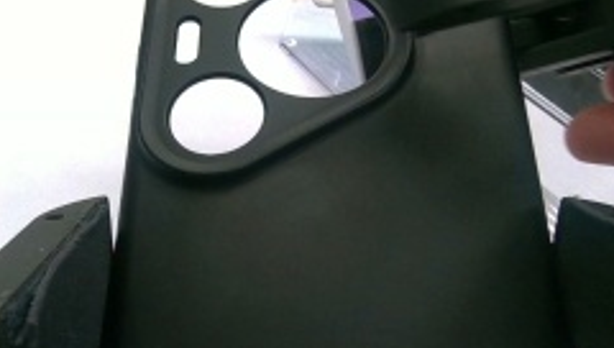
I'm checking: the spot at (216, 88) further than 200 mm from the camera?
Yes.

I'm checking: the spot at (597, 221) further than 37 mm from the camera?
Yes.

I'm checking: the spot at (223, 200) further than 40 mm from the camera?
Yes.

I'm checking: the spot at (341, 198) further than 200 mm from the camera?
No.

